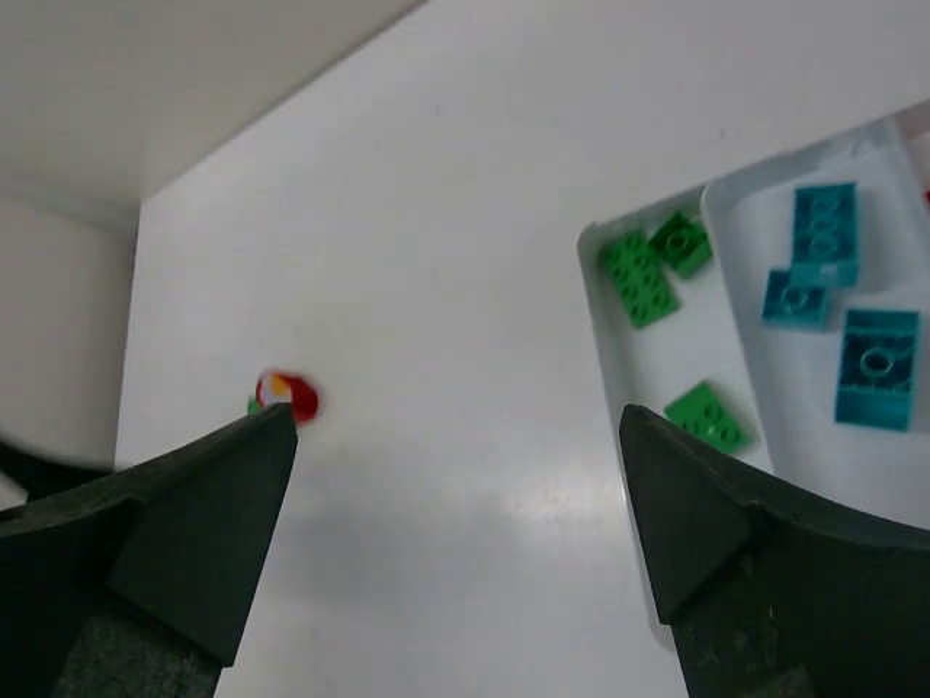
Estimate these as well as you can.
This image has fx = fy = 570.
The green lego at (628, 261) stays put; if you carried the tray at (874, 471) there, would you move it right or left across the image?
Left

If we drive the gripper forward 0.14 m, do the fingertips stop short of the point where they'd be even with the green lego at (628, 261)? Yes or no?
Yes

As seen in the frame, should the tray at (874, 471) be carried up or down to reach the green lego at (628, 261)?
Up

